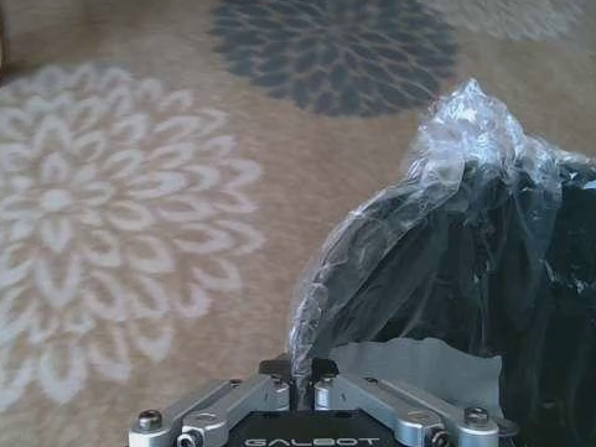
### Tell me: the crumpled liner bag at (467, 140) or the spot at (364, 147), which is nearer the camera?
The crumpled liner bag at (467, 140) sits closer.

